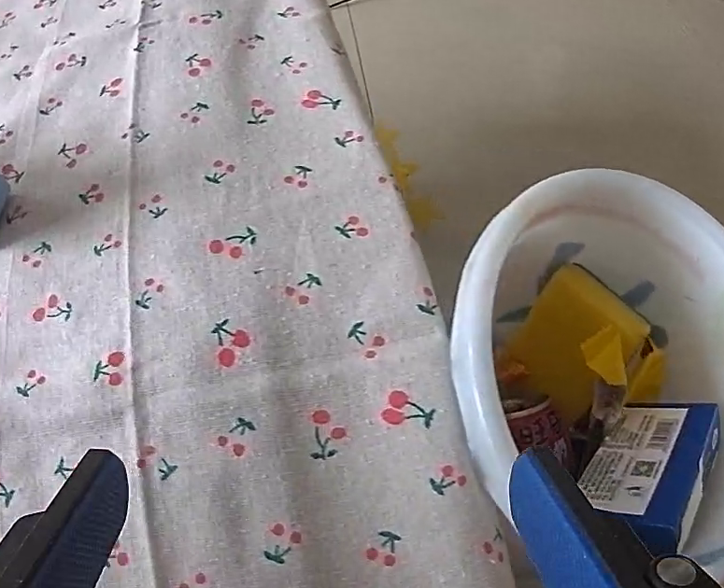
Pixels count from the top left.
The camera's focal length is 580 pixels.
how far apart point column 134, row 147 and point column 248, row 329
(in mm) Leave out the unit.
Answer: 106
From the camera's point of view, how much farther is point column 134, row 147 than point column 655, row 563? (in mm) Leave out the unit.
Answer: 166
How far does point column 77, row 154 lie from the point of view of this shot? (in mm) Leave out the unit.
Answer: 240
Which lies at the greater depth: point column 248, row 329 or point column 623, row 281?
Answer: point column 623, row 281
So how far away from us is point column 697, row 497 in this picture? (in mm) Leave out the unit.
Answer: 221
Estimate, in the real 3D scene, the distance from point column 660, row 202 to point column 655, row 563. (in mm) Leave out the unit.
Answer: 219
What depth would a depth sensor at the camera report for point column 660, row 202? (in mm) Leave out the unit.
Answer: 249
